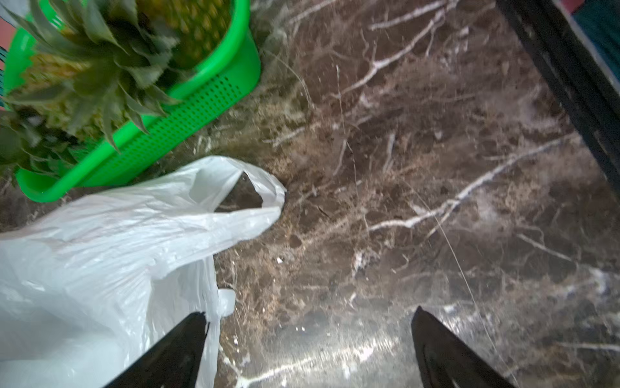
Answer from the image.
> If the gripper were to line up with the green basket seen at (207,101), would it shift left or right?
left
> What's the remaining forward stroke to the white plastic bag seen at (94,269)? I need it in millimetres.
98 mm
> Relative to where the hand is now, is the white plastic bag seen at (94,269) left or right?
left
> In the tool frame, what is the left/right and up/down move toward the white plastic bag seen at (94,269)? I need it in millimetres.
212 mm left / 65 mm down
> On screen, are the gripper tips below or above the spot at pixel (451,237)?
below
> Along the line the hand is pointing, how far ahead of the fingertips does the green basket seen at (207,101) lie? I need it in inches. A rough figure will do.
9 in
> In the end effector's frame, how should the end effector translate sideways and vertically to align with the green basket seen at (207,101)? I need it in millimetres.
123 mm left / 70 mm up
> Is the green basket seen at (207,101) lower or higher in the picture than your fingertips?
higher
